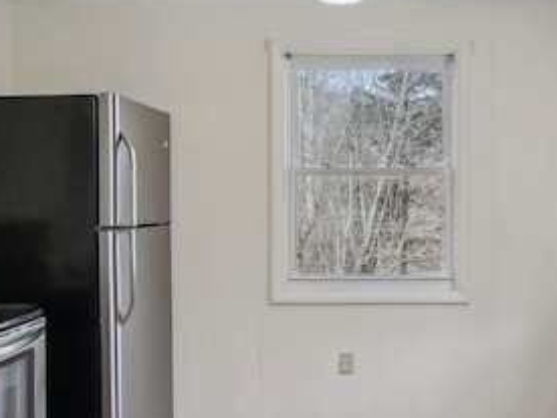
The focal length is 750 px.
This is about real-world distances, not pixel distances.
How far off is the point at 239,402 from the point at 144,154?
4.46 feet

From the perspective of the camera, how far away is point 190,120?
3871 mm

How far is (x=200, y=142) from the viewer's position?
3867mm

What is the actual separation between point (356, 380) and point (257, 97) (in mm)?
1511

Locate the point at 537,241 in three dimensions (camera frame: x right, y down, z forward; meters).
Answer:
(1.31, 0.17, 3.67)

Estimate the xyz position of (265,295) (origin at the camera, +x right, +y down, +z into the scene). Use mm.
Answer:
(-55, 435, 3854)

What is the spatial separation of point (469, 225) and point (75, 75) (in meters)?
2.12

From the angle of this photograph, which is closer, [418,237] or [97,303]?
[97,303]

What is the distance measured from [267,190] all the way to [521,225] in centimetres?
130

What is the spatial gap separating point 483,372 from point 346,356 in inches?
27.5

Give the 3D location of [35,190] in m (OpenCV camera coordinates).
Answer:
(-0.95, -0.08, 3.16)

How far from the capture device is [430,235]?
151 inches

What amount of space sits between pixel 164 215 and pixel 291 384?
3.47 ft

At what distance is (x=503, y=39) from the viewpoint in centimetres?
367

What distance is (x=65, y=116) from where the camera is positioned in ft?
10.2

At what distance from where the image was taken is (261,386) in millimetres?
3873

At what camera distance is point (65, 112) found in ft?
10.2

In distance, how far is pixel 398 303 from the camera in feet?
12.3

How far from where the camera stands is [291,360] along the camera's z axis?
3852 mm

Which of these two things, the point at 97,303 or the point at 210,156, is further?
the point at 210,156

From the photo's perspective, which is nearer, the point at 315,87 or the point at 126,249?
the point at 126,249
